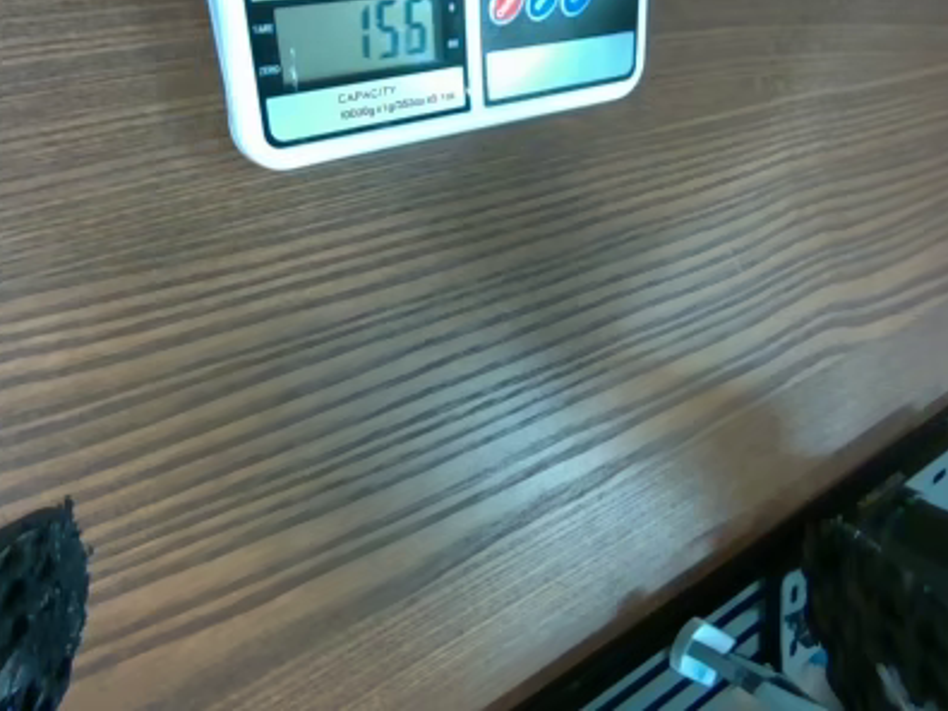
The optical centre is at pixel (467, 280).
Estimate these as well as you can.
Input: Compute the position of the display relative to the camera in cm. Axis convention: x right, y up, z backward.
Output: (-3.1, 6.6, -21.3)
